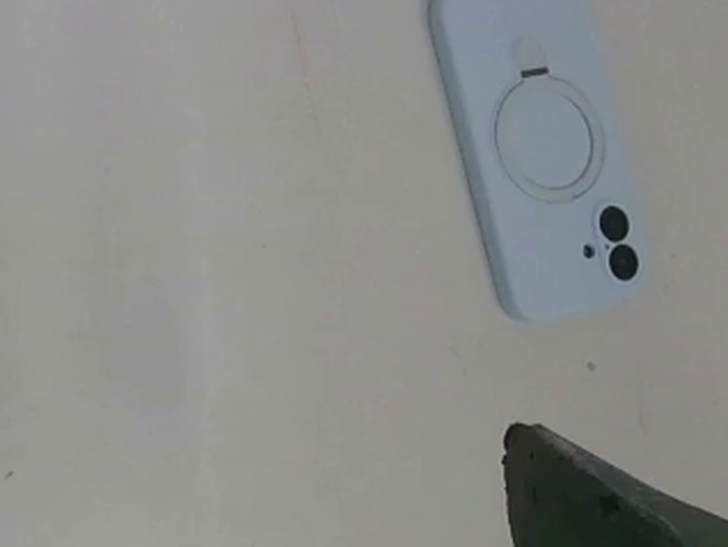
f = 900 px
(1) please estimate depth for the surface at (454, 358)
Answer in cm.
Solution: The range from the camera to the surface at (454, 358) is 38.6 centimetres.
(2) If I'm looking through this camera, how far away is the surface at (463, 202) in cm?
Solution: The picture puts the surface at (463, 202) at a depth of 39.7 centimetres.
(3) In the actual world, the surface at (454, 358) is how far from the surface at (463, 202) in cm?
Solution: Straight-line distance, the surface at (454, 358) to the surface at (463, 202): 6.7 centimetres.
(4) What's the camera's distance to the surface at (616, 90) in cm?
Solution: The depth of the surface at (616, 90) is 43.9 centimetres.
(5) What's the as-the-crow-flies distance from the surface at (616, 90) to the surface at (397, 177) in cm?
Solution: Taking depth into account, the surface at (616, 90) and the surface at (397, 177) are 12.4 centimetres apart.
